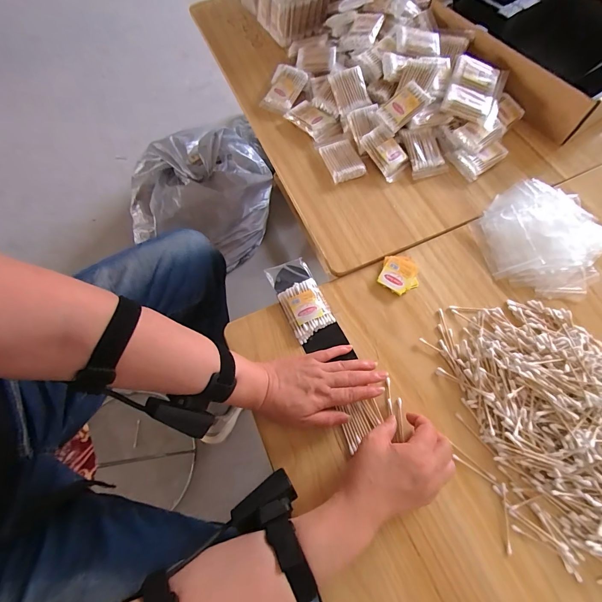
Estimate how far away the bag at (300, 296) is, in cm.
48.7
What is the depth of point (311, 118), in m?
0.601
